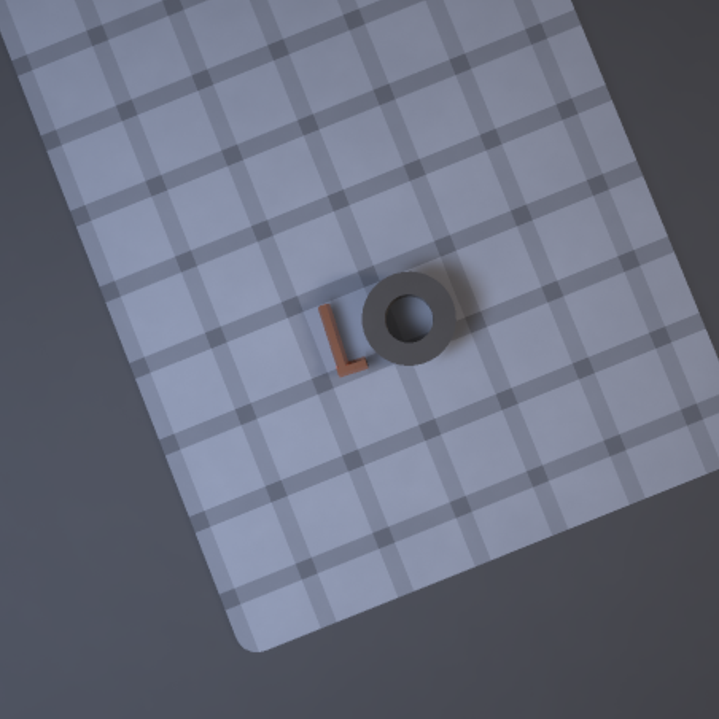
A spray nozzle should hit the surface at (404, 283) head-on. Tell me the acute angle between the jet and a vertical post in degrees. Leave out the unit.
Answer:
0
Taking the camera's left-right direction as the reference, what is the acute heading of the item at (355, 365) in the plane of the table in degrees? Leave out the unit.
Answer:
72
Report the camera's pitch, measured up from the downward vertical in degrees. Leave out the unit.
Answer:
6
